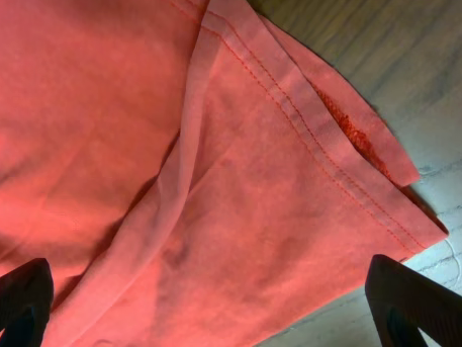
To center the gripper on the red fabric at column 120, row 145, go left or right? left
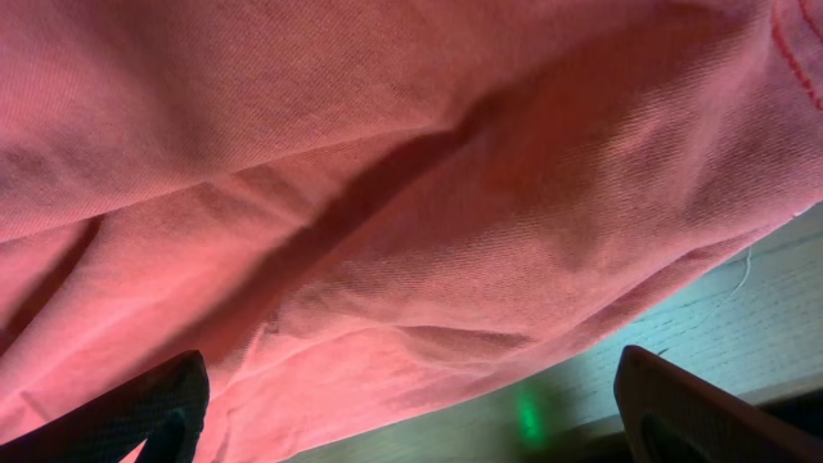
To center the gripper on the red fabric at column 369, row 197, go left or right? left
